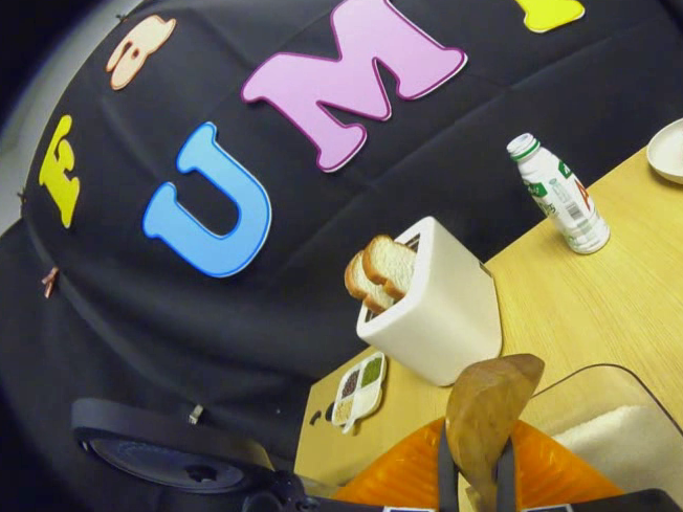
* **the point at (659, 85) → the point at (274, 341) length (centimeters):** 116.7
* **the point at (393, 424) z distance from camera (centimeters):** 44.8
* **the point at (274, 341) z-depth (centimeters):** 84.4
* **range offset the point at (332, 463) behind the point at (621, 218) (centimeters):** 15.4
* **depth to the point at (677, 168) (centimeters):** 28.5
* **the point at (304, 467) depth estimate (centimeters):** 58.3
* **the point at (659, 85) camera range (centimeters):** 39.6
